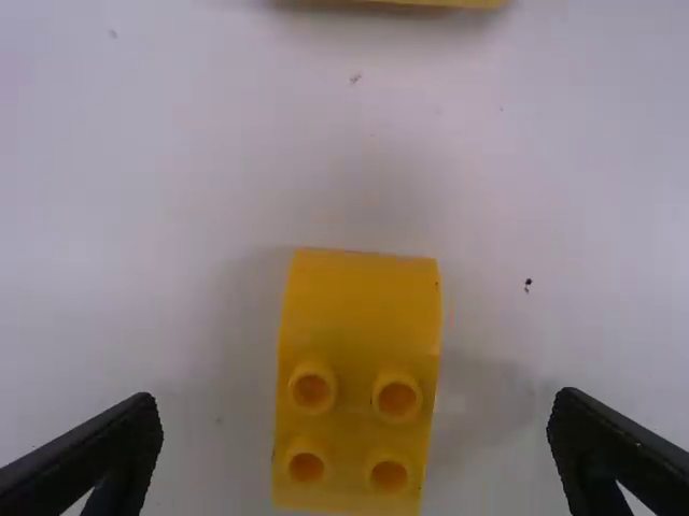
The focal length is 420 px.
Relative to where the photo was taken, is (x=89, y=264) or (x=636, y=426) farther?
(x=89, y=264)

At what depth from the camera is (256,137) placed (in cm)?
9.6

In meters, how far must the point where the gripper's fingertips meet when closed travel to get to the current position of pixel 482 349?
0.034

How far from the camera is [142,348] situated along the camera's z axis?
0.105 meters

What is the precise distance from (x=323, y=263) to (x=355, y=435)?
3.5 cm

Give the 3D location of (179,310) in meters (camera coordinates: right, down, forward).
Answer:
(-0.043, 0.012, 0.103)

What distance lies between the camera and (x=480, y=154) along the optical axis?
0.310 ft

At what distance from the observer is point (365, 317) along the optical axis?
0.081 m

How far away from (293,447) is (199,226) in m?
0.054

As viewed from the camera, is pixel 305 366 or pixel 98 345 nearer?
pixel 305 366

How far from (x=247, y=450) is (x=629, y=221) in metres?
0.109

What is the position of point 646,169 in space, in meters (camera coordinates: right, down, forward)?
(0.066, -0.021, 0.094)

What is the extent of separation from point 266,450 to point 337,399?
4.1 cm

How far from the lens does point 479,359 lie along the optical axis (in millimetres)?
103

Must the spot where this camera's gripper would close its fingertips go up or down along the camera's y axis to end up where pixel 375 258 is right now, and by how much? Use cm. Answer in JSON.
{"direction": "up", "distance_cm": 3.5}

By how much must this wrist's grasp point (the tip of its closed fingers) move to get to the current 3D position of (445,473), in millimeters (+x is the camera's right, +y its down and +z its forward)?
(23, 21, 14)

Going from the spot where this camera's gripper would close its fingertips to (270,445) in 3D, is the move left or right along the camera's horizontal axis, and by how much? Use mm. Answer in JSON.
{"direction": "left", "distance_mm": 22}

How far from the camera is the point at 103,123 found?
0.096 metres

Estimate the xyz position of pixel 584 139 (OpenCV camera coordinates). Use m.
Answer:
(0.052, -0.028, 0.093)

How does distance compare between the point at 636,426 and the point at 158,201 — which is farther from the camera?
the point at 158,201

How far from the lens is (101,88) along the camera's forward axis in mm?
95

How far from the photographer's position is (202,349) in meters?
0.105

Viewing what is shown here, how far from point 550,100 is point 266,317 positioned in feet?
0.270

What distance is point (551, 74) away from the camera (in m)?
0.091
